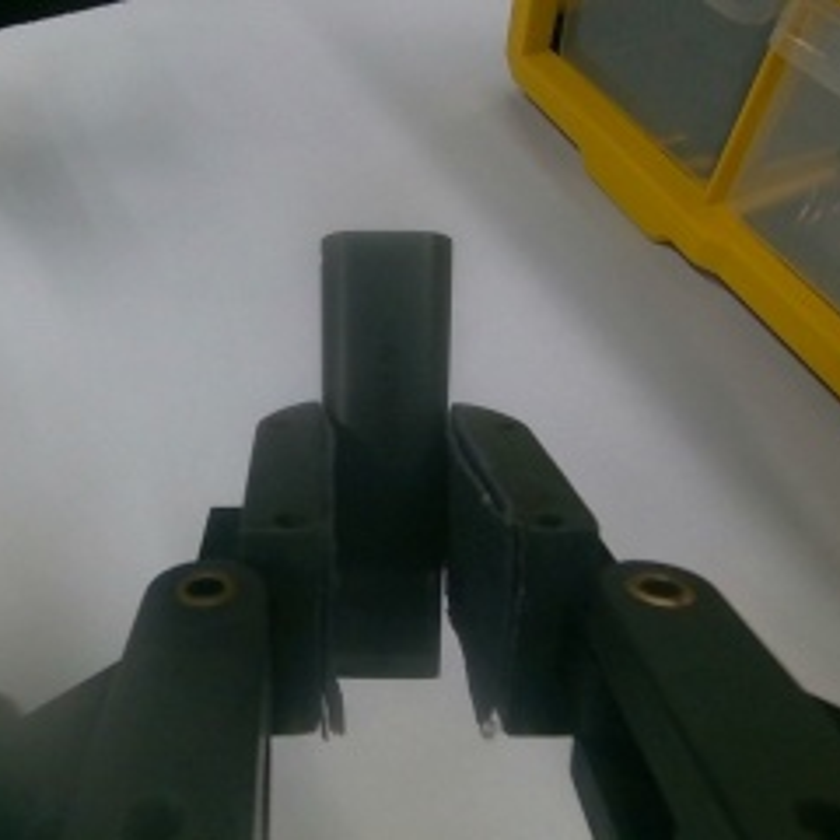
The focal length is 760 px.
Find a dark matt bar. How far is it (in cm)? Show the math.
Location: (386, 271)
Opposite edges: (386, 232), (386, 673)
Size in the image = 673 − 232 = 441 px
Physical size ≈ 5.3 cm
Depth = focal length × physical size ÷ size in the image = 760 × 5.3 ÷ 441 = 9.1 cm
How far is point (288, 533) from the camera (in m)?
0.072
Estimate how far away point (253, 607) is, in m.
0.067
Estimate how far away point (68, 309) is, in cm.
31.7
